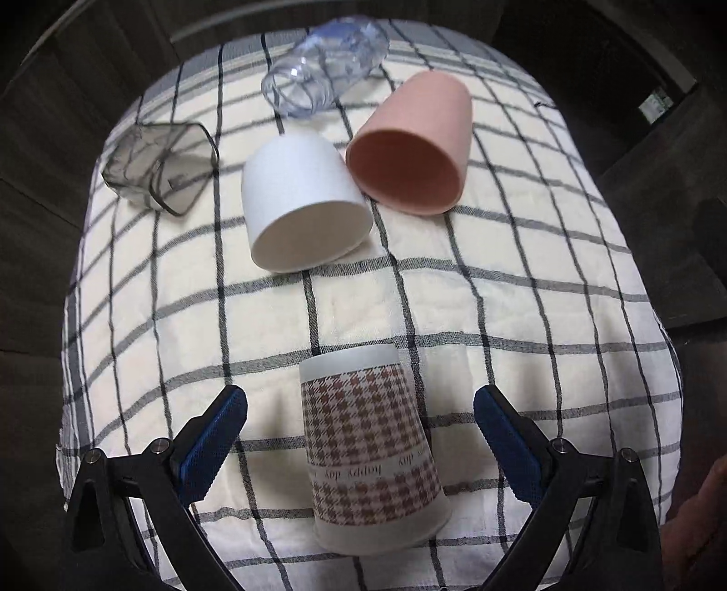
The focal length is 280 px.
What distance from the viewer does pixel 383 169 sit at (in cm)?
16.7

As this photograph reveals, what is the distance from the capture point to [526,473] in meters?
0.063

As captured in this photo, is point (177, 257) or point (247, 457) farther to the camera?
point (177, 257)

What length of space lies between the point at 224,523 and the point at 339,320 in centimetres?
17.7

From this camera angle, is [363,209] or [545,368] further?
[545,368]

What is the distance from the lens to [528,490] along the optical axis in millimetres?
60

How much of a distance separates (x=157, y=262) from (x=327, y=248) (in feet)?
0.471

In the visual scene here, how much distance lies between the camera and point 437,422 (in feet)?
0.536

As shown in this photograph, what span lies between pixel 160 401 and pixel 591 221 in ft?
1.340

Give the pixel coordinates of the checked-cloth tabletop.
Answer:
(522, 291)

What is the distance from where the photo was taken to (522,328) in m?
0.176

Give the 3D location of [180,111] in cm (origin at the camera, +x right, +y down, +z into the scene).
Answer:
(-20.6, -22.8, 21.2)

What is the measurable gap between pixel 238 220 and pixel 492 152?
0.223 meters

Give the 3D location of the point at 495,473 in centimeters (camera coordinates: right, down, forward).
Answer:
(9.6, 11.6, 15.6)

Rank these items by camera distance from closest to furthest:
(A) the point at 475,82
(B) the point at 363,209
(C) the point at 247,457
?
(B) the point at 363,209
(C) the point at 247,457
(A) the point at 475,82

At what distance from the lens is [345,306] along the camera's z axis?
0.176 m

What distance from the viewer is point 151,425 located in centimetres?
15.6

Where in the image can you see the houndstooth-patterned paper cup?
(373,447)

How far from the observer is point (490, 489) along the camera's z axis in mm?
153
